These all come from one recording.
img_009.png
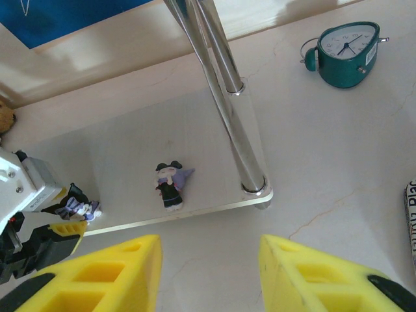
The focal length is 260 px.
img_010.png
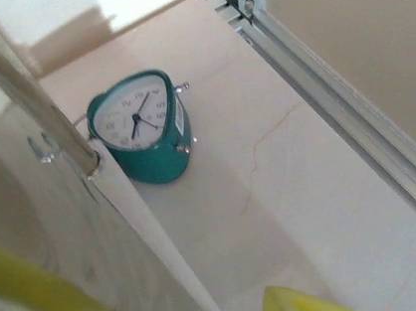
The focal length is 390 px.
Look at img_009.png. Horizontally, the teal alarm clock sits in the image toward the right.
